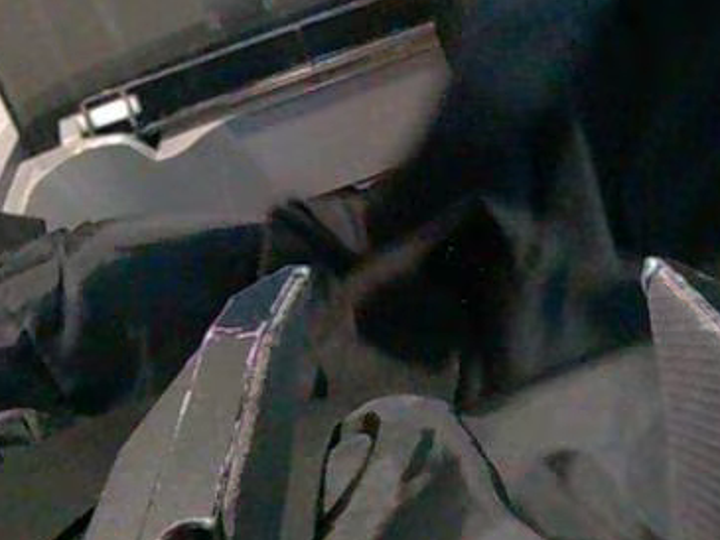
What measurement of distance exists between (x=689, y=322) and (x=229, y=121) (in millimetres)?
395

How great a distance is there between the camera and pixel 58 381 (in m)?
0.287

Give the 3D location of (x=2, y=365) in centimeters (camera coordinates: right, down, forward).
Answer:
(-12.1, 3.2, 27.6)

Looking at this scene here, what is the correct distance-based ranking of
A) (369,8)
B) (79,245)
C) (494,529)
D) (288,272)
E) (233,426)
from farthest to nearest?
(369,8) > (79,245) > (494,529) > (288,272) > (233,426)

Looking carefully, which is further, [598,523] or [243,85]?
[243,85]

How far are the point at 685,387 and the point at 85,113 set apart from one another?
0.428m

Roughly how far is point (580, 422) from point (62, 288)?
19.2cm

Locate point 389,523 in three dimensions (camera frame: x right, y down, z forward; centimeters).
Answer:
(0.6, 5.4, 17.7)

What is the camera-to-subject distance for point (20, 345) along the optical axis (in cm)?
27.9

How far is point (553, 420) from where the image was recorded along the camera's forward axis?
192mm

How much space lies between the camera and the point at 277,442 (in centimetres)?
8.8

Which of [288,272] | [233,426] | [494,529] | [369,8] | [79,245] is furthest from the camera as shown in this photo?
[369,8]

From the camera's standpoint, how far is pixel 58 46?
454 mm

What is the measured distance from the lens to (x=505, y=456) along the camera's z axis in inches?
7.40

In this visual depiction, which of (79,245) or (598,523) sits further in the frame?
(79,245)

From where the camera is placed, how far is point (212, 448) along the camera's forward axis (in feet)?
0.248

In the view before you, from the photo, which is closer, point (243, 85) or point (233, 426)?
point (233, 426)

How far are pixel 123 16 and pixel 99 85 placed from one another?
1.76 inches

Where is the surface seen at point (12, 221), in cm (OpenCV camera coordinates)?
(-16.6, -2.4, 38.3)

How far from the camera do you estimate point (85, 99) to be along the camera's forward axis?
46.6 centimetres

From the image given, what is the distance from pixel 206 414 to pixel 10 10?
17.04 inches

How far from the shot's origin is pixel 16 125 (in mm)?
466

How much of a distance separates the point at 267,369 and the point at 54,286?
0.755ft
